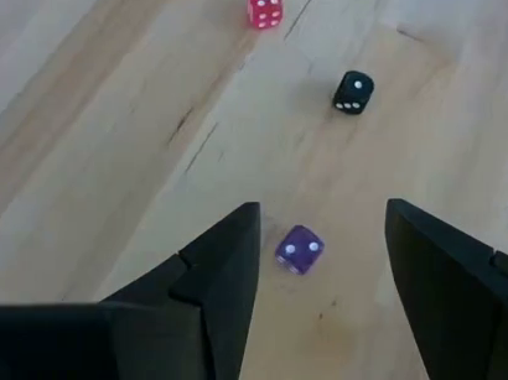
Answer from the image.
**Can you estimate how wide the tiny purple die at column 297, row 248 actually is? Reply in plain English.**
It's about 1.3 cm across.

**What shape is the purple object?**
It is a cube with rounded corners.

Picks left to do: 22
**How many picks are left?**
There are 22 picks left.

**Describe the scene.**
Three dice, one red-pink, one dark and one purple, lie on a pale wooden surface with dark marks in the grain. Black gripper fingers reach in from the bottom of the view, on either side of the purple die.

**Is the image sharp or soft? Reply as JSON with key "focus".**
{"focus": "soft"}

